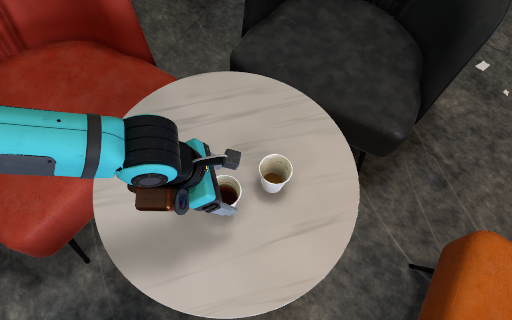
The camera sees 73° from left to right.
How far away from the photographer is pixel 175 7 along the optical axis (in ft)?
5.880

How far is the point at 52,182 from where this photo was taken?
36.00 inches

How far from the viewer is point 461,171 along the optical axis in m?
1.467

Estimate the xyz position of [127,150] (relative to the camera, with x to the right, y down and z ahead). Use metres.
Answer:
(-0.162, -0.012, 0.436)

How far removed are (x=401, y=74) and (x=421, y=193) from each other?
1.730ft

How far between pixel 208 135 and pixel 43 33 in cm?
69.2

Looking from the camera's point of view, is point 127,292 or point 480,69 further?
point 480,69

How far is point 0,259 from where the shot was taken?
1.201 metres

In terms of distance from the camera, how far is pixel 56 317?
113.3 cm

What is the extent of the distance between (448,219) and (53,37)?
156.4 cm

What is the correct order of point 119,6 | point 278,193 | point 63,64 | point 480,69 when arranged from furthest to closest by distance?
point 480,69, point 63,64, point 119,6, point 278,193

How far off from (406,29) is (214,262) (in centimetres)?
107.7

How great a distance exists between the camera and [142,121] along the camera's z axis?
449 mm

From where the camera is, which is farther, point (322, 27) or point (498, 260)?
point (322, 27)

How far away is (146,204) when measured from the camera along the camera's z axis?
0.515 metres

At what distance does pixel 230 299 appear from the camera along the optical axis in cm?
67.7

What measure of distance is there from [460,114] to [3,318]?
196.8 cm

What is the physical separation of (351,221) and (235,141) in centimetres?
32.4

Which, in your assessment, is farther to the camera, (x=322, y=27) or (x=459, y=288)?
(x=322, y=27)

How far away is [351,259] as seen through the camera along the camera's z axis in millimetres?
1275

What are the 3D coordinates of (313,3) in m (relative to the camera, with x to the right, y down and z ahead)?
(0.213, -0.581, 1.282)

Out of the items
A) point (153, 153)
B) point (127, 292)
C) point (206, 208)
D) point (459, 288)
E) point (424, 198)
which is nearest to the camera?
point (153, 153)

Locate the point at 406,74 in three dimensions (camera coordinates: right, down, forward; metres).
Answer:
(0.505, -0.287, 1.160)
